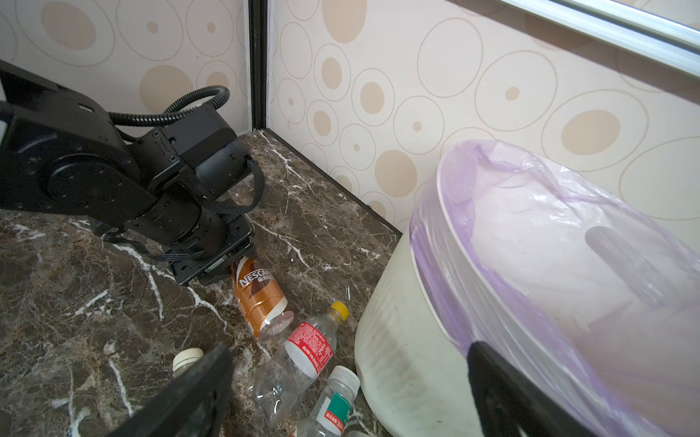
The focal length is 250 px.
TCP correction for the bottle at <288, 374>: 7.2cm left / 20.4cm down
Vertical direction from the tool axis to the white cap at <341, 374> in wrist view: down
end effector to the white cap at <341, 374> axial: 13.3cm
